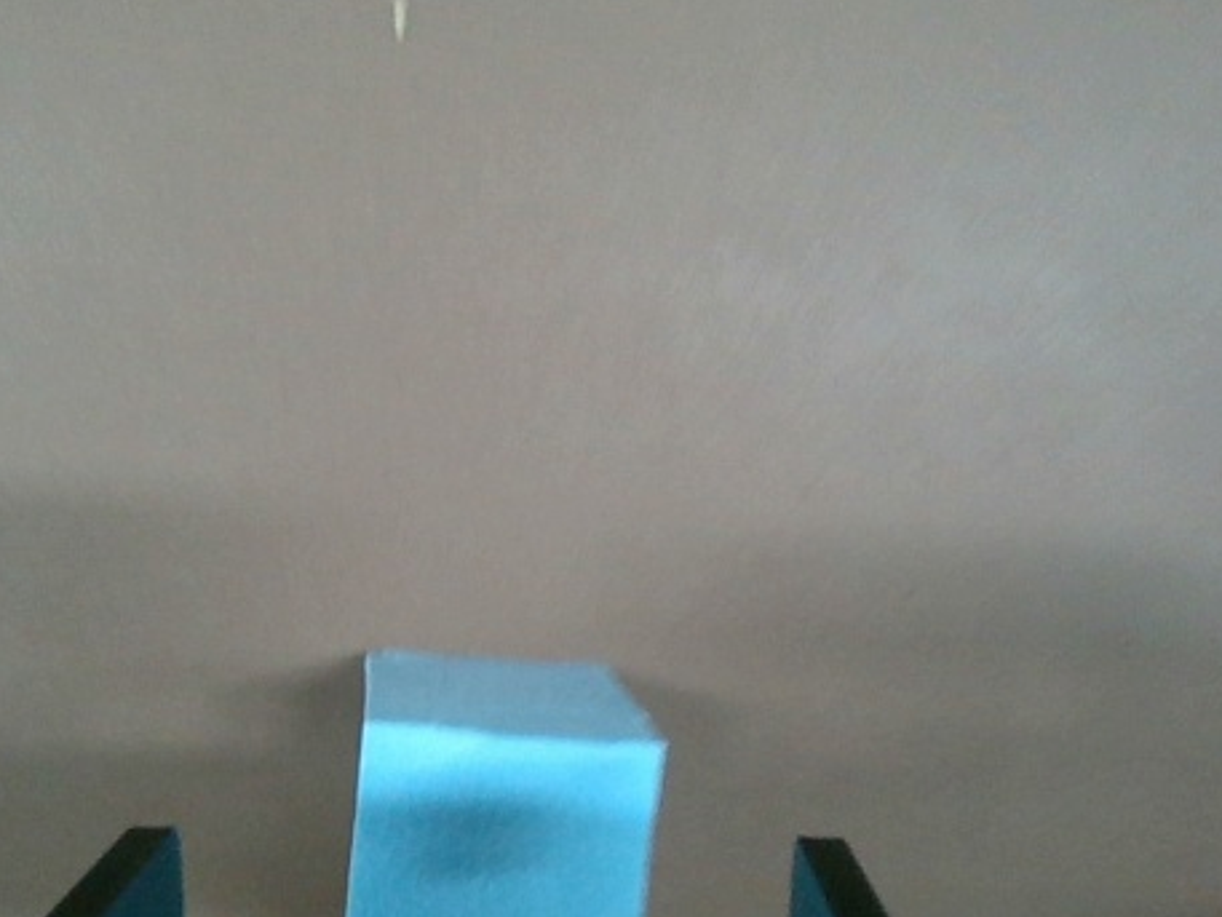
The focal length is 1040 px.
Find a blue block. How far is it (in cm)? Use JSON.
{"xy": [512, 776], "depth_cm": 18.2}
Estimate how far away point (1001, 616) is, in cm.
26.0
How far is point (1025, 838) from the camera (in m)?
0.267
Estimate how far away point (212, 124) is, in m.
0.224
